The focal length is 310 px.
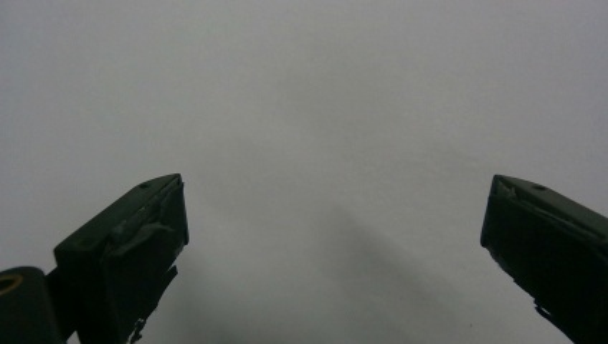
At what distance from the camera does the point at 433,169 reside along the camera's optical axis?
0.159m

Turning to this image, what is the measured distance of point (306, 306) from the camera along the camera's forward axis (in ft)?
0.460

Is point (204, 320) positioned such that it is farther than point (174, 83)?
No

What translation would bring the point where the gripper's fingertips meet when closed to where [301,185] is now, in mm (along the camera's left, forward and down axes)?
(10, 47, 1)

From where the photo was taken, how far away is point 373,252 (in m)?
0.147

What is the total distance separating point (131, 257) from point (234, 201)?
0.308 ft

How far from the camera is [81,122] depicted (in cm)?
17.6

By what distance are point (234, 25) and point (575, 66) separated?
202 mm

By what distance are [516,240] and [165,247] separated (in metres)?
0.085

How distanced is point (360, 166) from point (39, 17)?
0.231m

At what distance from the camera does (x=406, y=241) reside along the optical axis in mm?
148

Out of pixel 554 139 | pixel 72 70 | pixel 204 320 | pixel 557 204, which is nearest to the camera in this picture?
pixel 557 204

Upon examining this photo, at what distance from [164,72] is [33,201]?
0.098 metres

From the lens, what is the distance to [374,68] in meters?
0.181

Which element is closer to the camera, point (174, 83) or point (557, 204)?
point (557, 204)

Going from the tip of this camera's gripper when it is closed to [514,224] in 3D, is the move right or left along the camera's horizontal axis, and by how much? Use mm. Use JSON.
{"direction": "right", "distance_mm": 43}

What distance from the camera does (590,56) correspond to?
0.585 feet

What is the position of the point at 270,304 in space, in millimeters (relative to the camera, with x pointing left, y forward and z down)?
(15, 141, 60)

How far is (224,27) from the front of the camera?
19.6 cm

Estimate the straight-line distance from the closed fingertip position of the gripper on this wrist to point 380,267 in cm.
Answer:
5.7

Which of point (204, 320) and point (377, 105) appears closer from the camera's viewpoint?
point (204, 320)

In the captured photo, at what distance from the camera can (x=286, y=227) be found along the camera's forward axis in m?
0.152

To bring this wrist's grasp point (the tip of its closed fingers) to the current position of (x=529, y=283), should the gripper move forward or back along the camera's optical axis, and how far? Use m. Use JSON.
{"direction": "back", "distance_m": 0.039}

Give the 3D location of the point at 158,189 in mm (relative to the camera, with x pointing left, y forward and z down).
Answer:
(36, 76, 4)

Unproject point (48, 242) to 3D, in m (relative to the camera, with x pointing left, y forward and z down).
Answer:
(0.127, 0.154, 0.036)

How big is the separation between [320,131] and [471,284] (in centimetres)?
10.3

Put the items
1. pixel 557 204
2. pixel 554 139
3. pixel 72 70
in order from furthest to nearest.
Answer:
1. pixel 72 70
2. pixel 554 139
3. pixel 557 204
